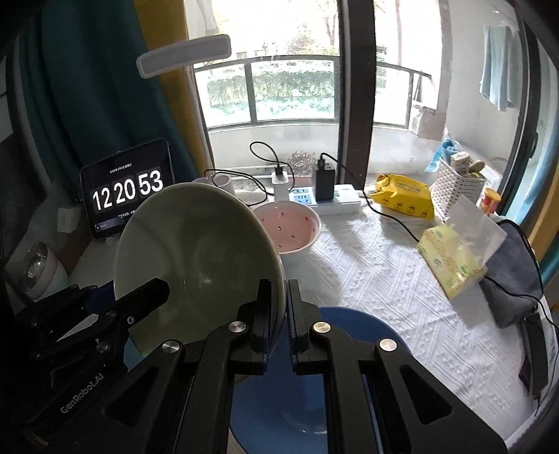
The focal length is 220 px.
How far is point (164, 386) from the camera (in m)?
0.045
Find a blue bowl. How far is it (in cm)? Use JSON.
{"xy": [278, 413], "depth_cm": 17.0}
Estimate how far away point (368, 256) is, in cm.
33.2
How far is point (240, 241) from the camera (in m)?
0.146
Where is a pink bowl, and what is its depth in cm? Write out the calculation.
Position in the image: (292, 224)
Edges: (278, 201), (306, 248)
Size in the image = sqrt((306 - 278)^2 + (248 - 201)^2) = 55 px
True size ≈ 9.3 cm
Distance = focal length * true size / size in the image = 220 * 9.3 / 55 = 37.2 cm
